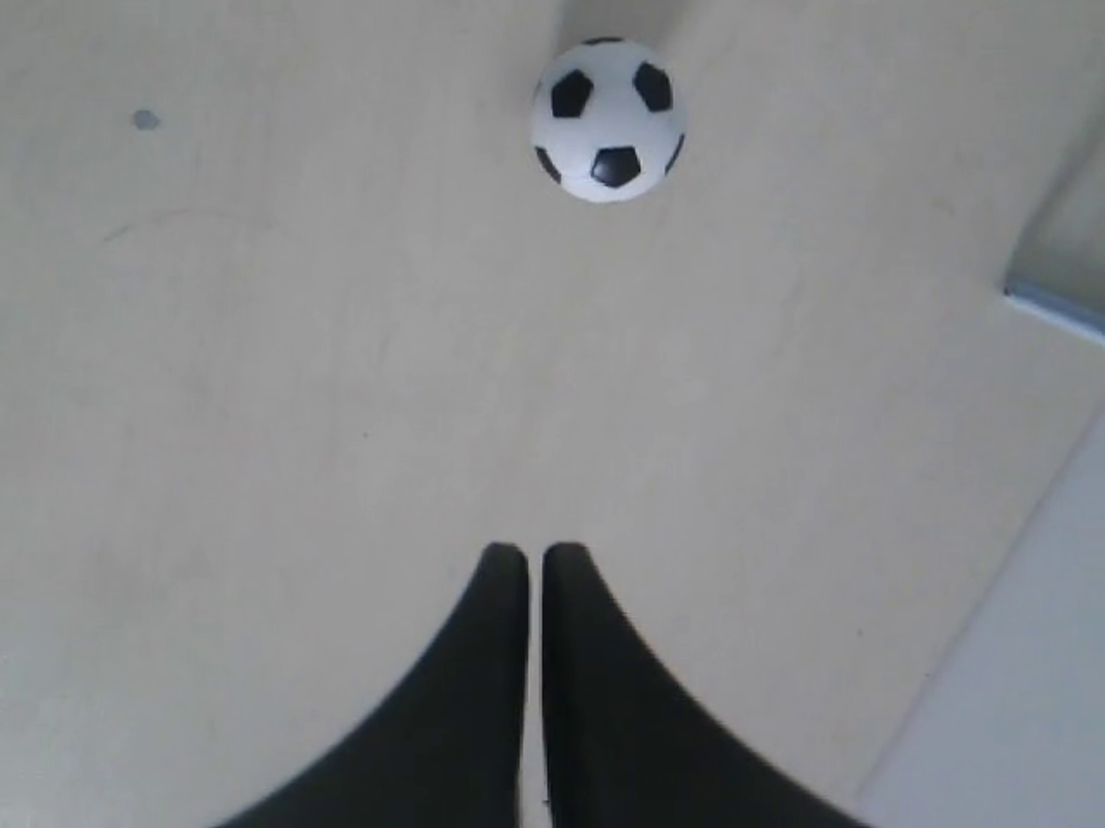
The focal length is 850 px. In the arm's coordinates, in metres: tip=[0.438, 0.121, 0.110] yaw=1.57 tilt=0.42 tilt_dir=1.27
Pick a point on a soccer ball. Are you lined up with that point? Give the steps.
Soccer ball: pixel (608, 112)
Spot straight below the gripper: (366, 310)
Offset right in the picture: about 0.048 m
Offset up in the picture: about 0.052 m
Picture right, in the arm's axes = (cos(yaw), sin(yaw)) = (cos(1.57), sin(1.57)) = (0.001, 1.000)
Picture up, in the arm's axes = (-sin(yaw), cos(yaw)) = (-1.000, 0.001)
Move = offset right * picture right + offset up * picture up = 0.048 * (0.001, 1.000) + 0.052 * (-1.000, 0.001) = (-0.052, 0.048) m
Goal = tip + move = (0.438, 0.121) + (-0.052, 0.048) = (0.386, 0.169) m
Length of the move = sqrt((-0.052)^2 + 0.048^2) = 0.071 m
Lined up (within 0.02 m)? 0.071 >= 0.02, so no
